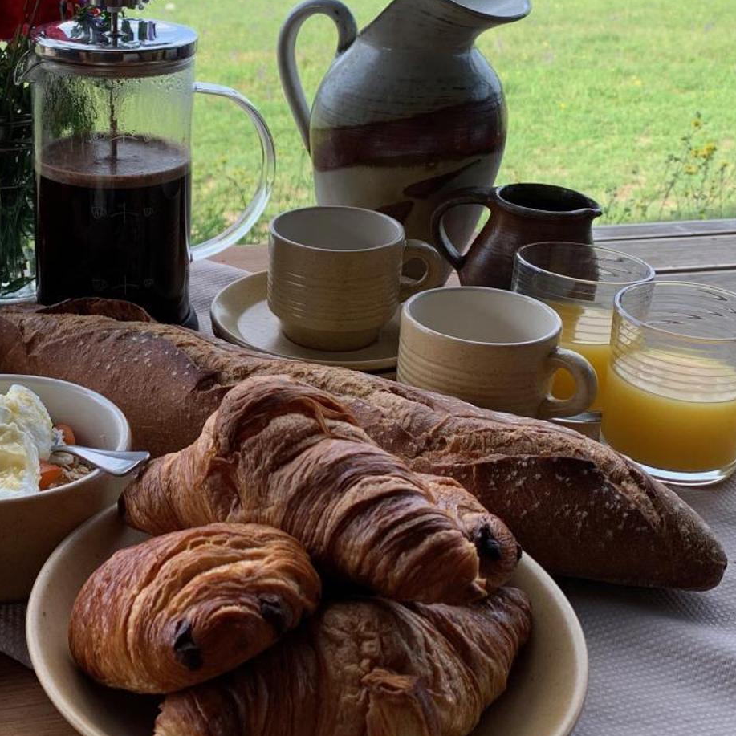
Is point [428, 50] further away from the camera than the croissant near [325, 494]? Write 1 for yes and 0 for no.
1
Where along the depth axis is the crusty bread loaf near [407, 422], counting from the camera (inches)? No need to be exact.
The crusty bread loaf near [407, 422] lies at roughly 32 inches from the camera.
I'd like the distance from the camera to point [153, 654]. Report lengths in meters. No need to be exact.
The range from the camera to point [153, 654] is 0.60 meters.
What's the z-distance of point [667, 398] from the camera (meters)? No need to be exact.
Point [667, 398] has a depth from the camera of 0.85 meters.
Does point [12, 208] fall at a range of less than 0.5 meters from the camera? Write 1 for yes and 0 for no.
0
